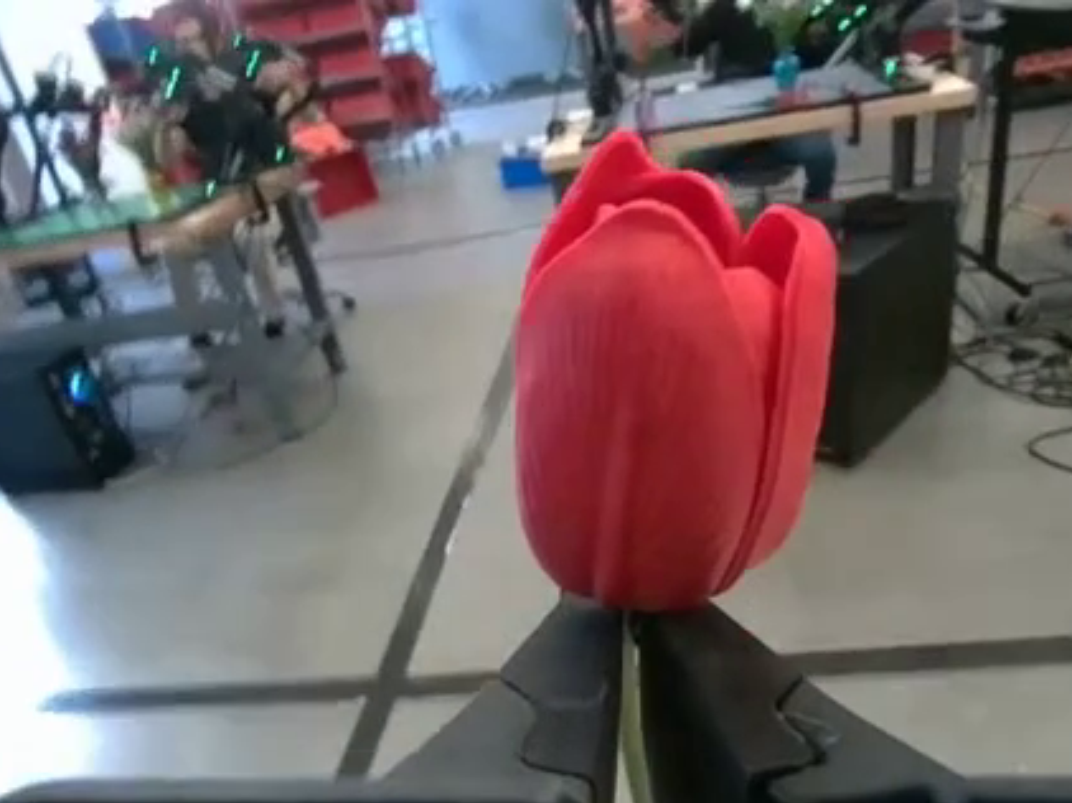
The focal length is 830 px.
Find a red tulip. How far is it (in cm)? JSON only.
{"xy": [679, 306], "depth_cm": 7.9}
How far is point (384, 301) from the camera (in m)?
4.34
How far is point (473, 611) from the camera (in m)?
2.08
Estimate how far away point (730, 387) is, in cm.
8.2
